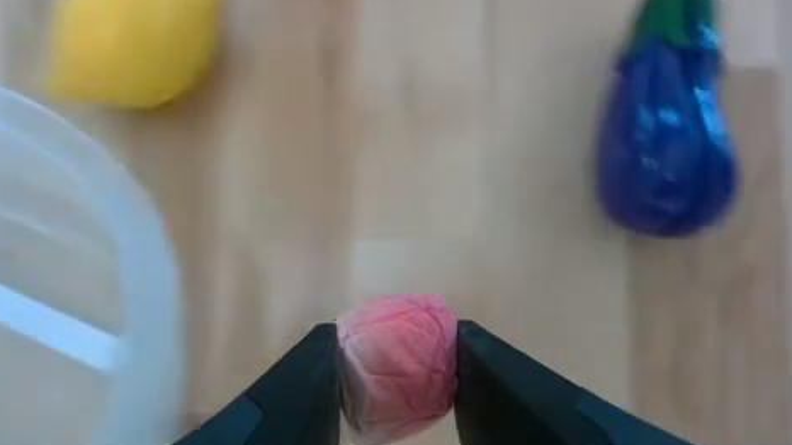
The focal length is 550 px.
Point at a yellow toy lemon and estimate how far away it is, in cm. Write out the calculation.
Position in the image: (138, 7)
Edge pixels: (55, 21), (217, 41)
Apparent size = sqrt((217 - 55)^2 + (41 - 21)^2) = 163 px
Real size: about 4.8 cm
Depth = focal length * real size / apparent size = 550 * 4.8 / 163 = 16.2 cm
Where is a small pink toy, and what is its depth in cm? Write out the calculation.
Position in the image: (398, 332)
Edge pixels: (395, 296), (404, 436)
Apparent size = sqrt((404 - 395)^2 + (436 - 296)^2) = 140 px
Real size: about 2.7 cm
Depth = focal length * real size / apparent size = 550 * 2.7 / 140 = 10.6 cm
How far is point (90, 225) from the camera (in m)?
0.190
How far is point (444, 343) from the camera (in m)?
0.100
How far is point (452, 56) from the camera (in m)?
0.182
